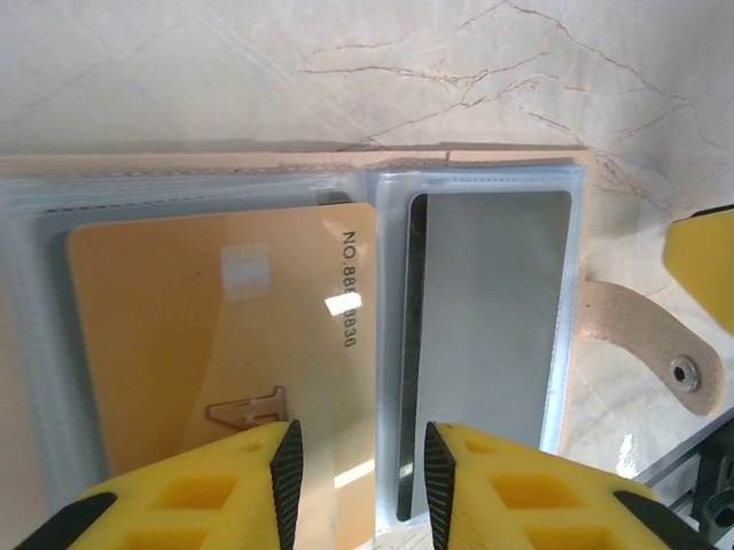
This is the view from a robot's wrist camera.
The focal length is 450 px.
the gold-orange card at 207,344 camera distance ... 8.0 centimeters
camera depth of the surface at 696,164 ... 16.9 centimeters
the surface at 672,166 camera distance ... 16.2 centimeters
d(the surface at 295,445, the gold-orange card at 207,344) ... 2.6 centimeters
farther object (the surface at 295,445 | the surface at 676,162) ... The surface at 676,162
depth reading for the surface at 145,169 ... 7.9 centimeters
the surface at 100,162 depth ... 7.5 centimeters
